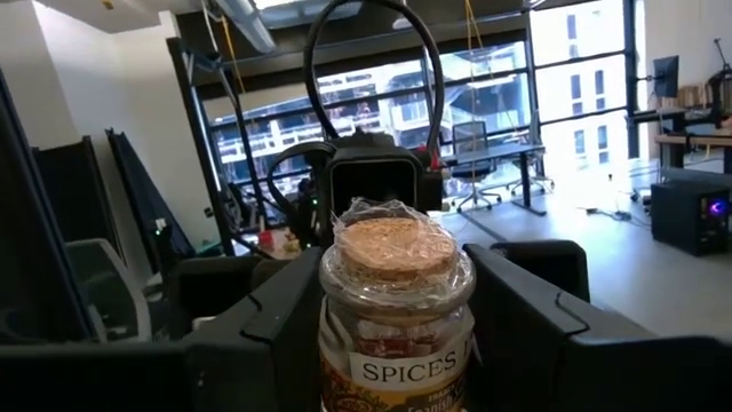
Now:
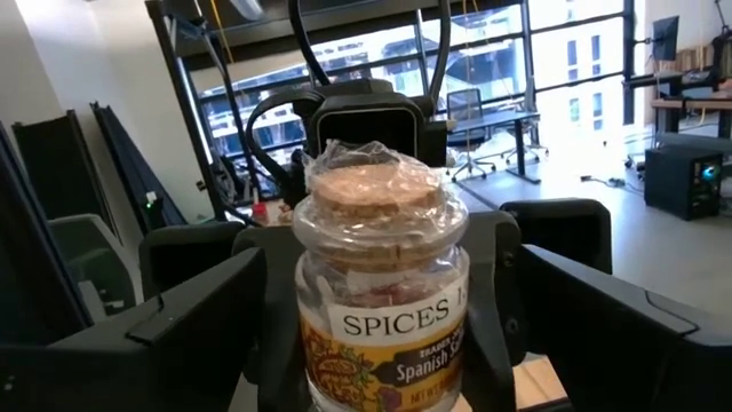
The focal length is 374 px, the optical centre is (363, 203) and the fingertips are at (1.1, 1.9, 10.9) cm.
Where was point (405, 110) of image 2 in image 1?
[406, 161]
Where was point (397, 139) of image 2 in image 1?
[400, 184]
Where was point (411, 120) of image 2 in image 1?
[411, 170]
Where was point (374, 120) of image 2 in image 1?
[379, 169]
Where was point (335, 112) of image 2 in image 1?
[346, 162]
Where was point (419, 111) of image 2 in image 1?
[418, 162]
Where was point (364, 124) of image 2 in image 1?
[371, 172]
